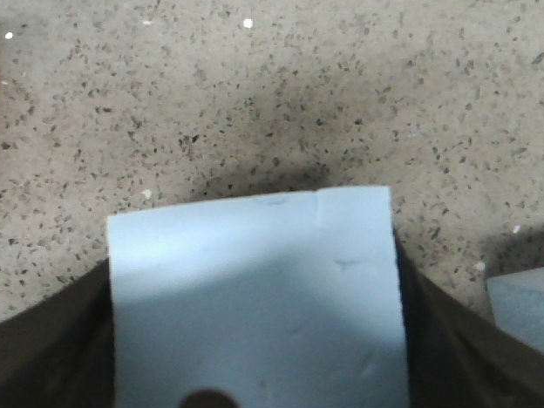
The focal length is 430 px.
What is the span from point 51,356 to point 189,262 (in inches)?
1.14

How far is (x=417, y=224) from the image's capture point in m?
0.149

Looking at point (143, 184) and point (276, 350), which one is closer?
point (276, 350)

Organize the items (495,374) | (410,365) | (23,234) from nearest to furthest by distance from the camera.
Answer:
(495,374) → (410,365) → (23,234)

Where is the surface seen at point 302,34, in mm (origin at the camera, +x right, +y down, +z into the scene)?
(11, -62, 154)

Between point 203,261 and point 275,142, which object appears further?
point 275,142

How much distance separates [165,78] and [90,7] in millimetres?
39

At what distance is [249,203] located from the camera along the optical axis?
9.0 centimetres

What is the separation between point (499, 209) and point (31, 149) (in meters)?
0.165

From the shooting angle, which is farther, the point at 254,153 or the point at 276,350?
the point at 254,153

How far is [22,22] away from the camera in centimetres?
15.4

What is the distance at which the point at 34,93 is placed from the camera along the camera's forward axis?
0.152 metres

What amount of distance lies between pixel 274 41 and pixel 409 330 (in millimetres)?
108

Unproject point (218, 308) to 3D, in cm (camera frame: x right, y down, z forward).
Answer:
(-1.1, 2.1, 8.8)

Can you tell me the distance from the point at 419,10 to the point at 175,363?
0.143m

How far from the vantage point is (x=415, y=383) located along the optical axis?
93 millimetres

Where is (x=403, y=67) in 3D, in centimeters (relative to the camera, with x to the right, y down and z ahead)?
(4.7, -4.9, 15.3)

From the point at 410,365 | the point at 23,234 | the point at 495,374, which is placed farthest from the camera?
the point at 23,234

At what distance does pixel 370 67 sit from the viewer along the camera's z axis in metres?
0.153

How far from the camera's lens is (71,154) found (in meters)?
0.151

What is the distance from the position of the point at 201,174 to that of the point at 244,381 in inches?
3.15

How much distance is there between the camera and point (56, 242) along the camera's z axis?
149 mm

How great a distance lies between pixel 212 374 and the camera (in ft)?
0.285
